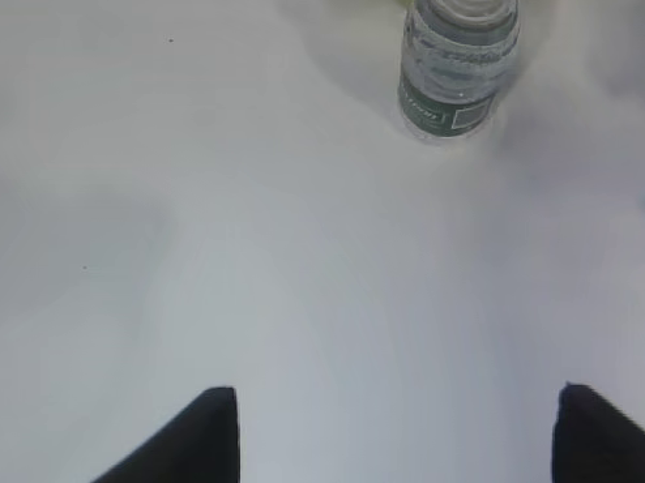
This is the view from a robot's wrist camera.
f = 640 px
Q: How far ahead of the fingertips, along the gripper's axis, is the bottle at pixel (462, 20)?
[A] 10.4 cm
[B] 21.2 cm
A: [B]
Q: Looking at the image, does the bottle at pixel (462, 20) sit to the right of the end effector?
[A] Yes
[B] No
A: [A]
